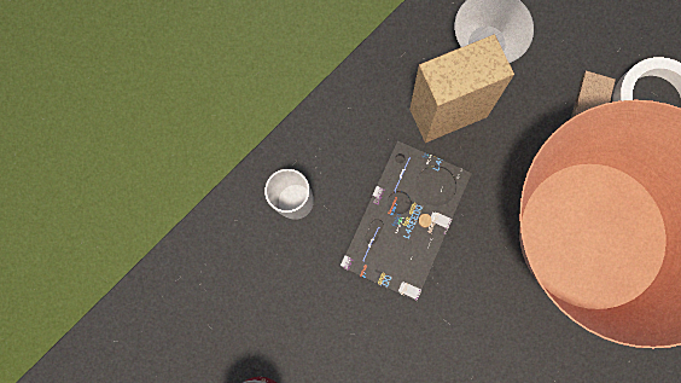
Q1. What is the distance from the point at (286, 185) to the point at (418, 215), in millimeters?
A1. 167

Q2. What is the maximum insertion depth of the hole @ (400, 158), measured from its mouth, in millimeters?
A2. 11

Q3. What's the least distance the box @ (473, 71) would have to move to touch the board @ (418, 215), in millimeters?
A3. 14

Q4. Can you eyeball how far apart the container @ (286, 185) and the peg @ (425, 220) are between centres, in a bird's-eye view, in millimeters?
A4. 162

